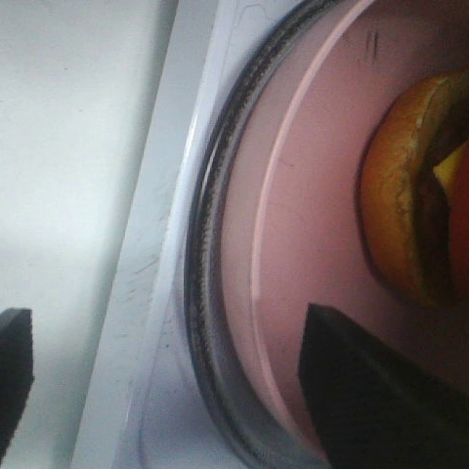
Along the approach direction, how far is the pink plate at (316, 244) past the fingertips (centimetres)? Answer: 8.7 cm
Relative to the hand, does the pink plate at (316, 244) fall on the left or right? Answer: Right
